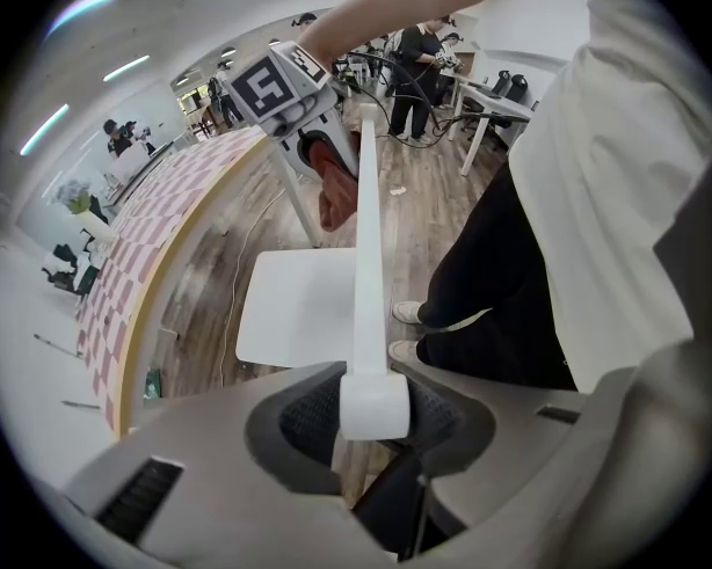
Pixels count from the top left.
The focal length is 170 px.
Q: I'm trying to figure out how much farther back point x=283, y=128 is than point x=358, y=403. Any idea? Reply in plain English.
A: I'd say 0.089 m.
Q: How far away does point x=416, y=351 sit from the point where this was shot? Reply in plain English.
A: 0.759 m or so.
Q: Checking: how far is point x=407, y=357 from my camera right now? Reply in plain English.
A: About 0.784 m from the camera.
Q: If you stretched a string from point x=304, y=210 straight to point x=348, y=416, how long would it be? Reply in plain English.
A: Somewhere around 0.972 m.
